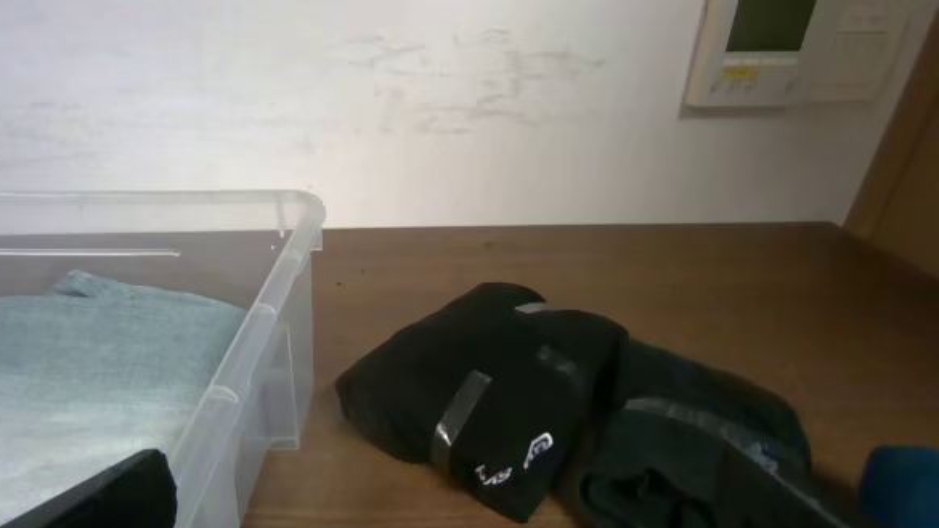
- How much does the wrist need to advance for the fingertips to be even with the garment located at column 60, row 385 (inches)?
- Projected onto the approach axis, the distance from the fingertips to the garment located at column 60, row 385 comes to 6.3 in.
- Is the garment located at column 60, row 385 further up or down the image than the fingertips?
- The garment located at column 60, row 385 is further up in the image.
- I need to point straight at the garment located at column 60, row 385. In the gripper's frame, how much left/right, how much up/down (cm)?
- To line the gripper up with the garment located at column 60, row 385 in its own frame, it should move 19.8 cm left and 9.5 cm down.
